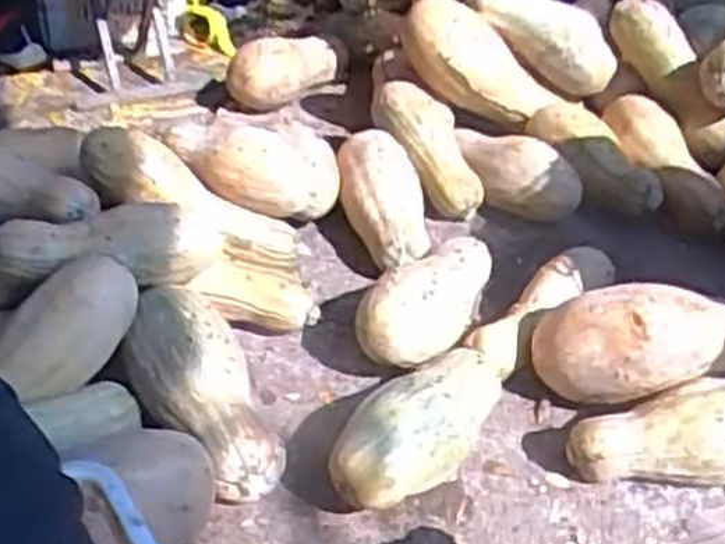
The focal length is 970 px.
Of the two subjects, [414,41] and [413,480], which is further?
[414,41]

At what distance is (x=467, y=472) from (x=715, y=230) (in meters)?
0.702

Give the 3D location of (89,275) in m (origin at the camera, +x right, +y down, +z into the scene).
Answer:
(-0.316, 0.004, 1.100)

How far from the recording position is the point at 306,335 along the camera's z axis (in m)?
1.305

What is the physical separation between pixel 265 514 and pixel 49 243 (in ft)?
1.369

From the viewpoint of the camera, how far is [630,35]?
5.840 ft

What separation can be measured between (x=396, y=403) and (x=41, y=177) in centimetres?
56.2

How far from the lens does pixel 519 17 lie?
1.675 m

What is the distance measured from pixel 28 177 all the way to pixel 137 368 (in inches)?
12.43

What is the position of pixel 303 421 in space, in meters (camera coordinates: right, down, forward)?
(-0.075, 0.189, 1.207)

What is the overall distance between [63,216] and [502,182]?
73.5 cm

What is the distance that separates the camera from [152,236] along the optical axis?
3.871ft

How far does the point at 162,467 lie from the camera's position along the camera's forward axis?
0.975 m

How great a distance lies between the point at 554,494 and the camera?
1144mm

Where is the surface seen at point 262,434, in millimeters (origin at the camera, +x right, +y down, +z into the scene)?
(-110, 178, 1048)

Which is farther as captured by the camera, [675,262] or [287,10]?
[287,10]

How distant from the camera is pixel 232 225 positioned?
1.379 meters

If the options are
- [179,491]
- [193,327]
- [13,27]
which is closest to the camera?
[179,491]

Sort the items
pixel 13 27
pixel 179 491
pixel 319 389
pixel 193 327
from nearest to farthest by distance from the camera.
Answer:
pixel 179 491
pixel 193 327
pixel 319 389
pixel 13 27

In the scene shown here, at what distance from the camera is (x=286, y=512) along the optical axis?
1.083m

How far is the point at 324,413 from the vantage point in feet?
3.985

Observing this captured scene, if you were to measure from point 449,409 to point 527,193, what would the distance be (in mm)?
595

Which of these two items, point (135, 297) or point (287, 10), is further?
point (287, 10)
